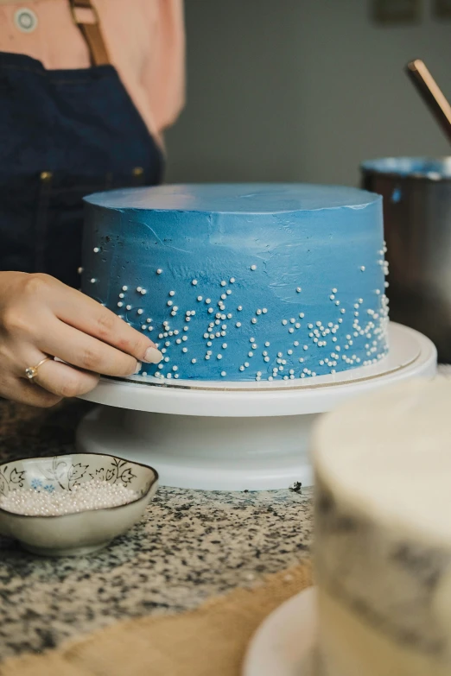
Q: camera to the blue frosted cake at pixel (243, 277) distance pls
Use millimeters. Tell me briefly.
A: About 895 mm from the camera.
Q: Can you see whether the surface at (192, 496) or the surface at (392, 229) is farther from the camera? Answer in a sentence.
A: The surface at (392, 229) is farther.
Q: Checking: how far is the white cake stand at pixel (235, 420) from my camera right now, in millimeters? Answer in a sentence.
A: The camera is 903 mm from the white cake stand at pixel (235, 420).
Q: Estimate how far from the lens the surface at (3, 305) is. Use millimeters. Tell me briefly.
A: Estimated at 888 mm.
